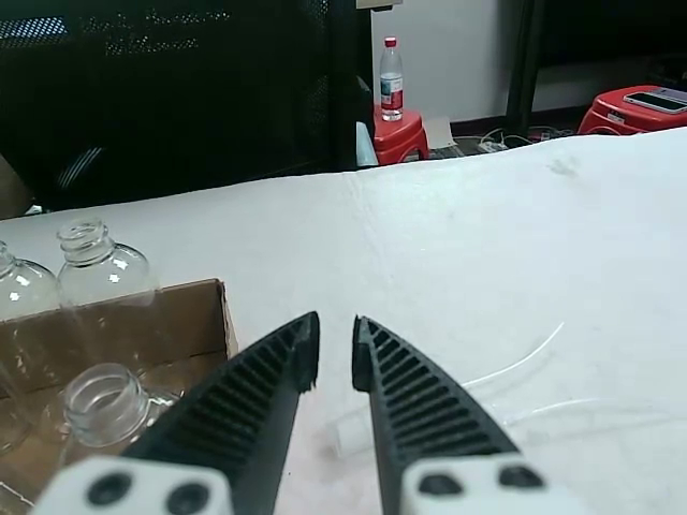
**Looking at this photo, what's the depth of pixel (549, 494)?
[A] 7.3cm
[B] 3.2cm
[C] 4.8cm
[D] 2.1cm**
[A] 7.3cm

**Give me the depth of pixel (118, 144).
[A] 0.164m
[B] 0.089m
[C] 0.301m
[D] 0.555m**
[D] 0.555m

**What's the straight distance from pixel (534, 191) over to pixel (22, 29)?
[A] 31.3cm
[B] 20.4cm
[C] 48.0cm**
[C] 48.0cm

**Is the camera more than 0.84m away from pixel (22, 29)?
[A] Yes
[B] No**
[B] No

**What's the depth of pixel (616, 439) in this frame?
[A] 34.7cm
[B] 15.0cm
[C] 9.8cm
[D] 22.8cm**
[D] 22.8cm

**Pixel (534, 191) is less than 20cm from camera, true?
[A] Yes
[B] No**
[B] No

